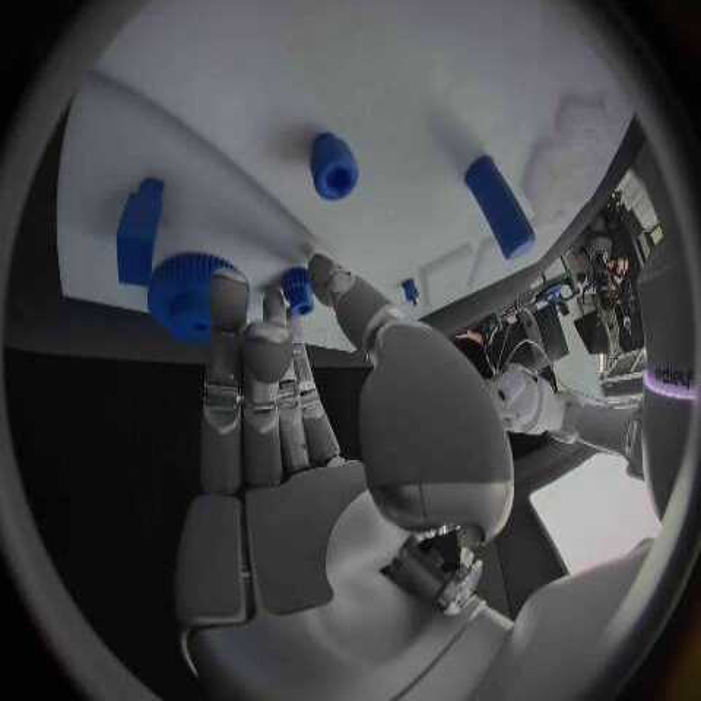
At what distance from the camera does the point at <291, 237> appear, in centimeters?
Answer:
9.5 cm from the camera.
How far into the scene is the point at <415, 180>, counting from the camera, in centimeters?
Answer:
Maybe 7.6 cm.
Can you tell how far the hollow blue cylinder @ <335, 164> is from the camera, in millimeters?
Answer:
Roughly 43 mm from the viewpoint.
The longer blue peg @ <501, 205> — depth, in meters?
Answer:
Somewhere near 0.056 m.
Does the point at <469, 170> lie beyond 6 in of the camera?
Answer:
No
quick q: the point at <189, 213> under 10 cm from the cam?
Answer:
Yes
